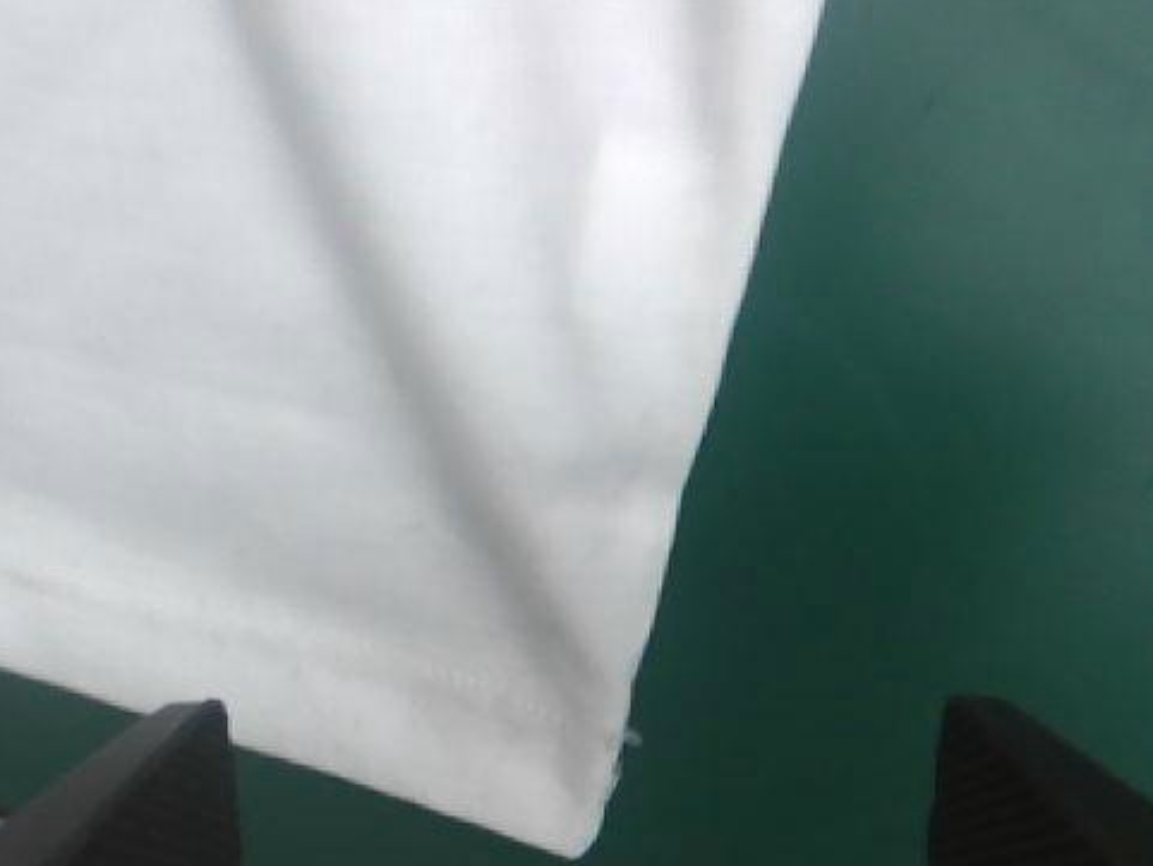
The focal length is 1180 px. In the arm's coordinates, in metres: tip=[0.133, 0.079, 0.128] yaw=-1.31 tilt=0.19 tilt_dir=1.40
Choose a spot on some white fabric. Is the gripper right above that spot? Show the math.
White fabric: at (269, 305)
Where the gripper would land: (638, 588)
Error right in the picture ≈ -0.054 m
Error up in the picture ≈ 0.040 m
Picture right, in the arm's axes = (cos(yaw), sin(yaw)) = (cos(-1.31), sin(-1.31)) = (0.258, -0.966)
Picture up, in the arm's axes = (-sin(yaw), cos(yaw)) = (0.966, 0.258)
Move = error right × picture right + error up × picture up = -0.054 × (0.258, -0.966) + 0.040 × (0.966, 0.258) = (0.025, 0.062) m
New position = tip + move = (0.133, 0.079) + (0.025, 0.062) = (0.158, 0.141) m
Distance to move = √(0.025² + 0.062²) = 0.067 m
Lined up (within 0.02 m)? 0.067 ≥ 0.02, so no
